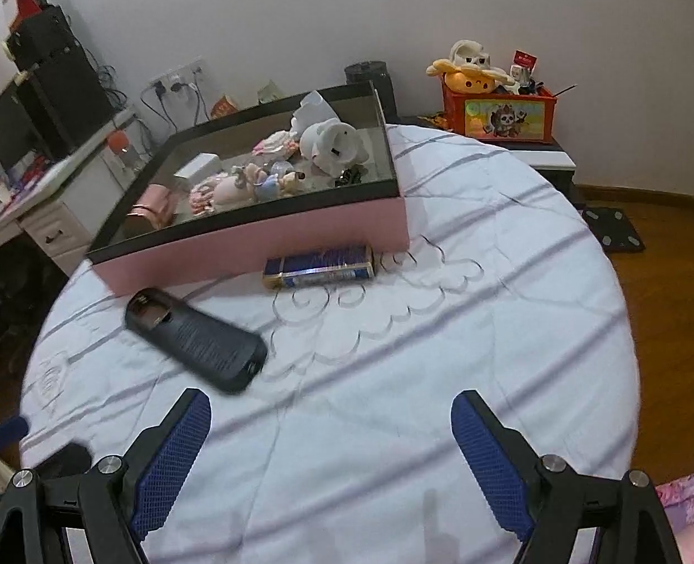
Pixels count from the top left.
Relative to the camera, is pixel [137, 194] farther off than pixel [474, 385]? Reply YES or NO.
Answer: YES
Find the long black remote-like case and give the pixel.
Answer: [195, 339]
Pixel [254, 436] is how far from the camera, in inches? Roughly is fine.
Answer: Close to 7 in.
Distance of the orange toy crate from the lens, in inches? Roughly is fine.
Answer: 33 in or so.
